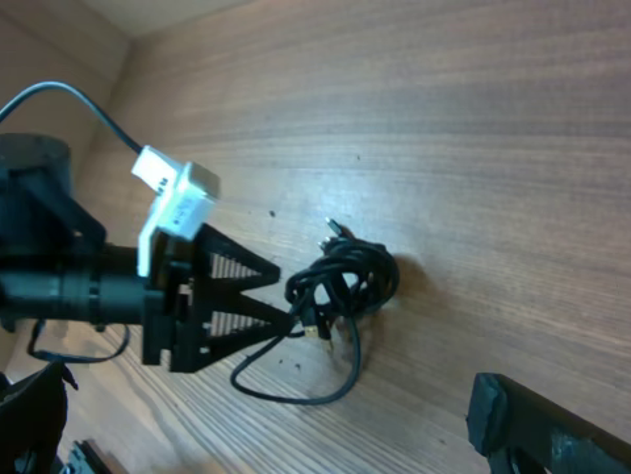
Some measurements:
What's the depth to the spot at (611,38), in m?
0.354 metres
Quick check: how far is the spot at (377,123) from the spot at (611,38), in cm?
20.0 centimetres
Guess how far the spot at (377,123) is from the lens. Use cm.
46.3 centimetres
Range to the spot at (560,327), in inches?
12.4 inches
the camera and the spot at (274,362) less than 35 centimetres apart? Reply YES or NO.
NO
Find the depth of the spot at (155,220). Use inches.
10.1 inches
